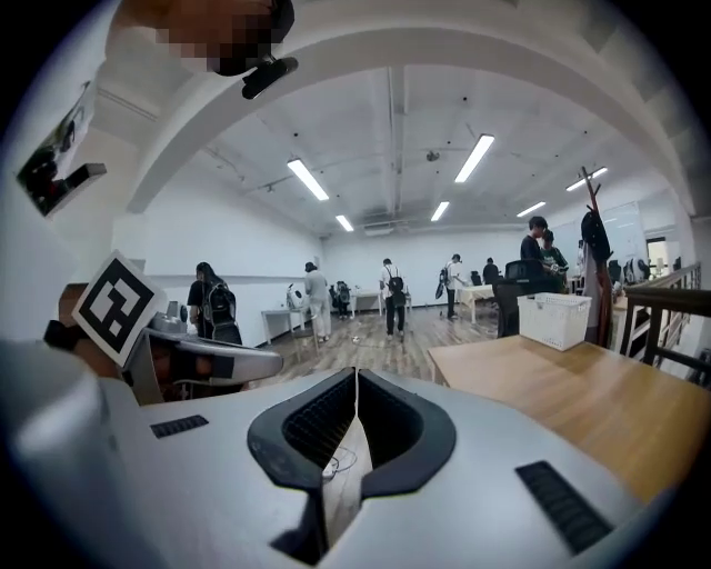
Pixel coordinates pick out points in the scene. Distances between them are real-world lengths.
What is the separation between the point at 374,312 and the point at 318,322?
2.996 m

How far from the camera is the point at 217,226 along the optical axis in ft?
7.227

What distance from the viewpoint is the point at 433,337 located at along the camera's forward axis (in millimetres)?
2948

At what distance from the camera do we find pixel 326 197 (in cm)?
303.2

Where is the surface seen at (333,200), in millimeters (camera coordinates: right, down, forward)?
(-609, -2261, 4136)

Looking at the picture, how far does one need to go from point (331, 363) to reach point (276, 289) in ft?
7.547

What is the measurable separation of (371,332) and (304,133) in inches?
155.54

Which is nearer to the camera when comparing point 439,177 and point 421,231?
point 439,177

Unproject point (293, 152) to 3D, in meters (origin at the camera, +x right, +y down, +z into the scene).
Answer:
(-1.072, -2.269, 2.318)

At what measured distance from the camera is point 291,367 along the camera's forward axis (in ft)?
7.355

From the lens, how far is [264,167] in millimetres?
2409

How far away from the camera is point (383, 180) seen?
3.577 metres

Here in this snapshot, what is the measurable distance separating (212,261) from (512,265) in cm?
363.8

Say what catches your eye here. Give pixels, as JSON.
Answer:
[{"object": "white crate", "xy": [556, 320]}]

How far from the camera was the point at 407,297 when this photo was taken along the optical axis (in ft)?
11.341

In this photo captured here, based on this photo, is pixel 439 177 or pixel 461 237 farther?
pixel 461 237

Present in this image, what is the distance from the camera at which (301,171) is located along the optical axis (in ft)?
6.956

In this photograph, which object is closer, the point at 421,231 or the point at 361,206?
the point at 361,206
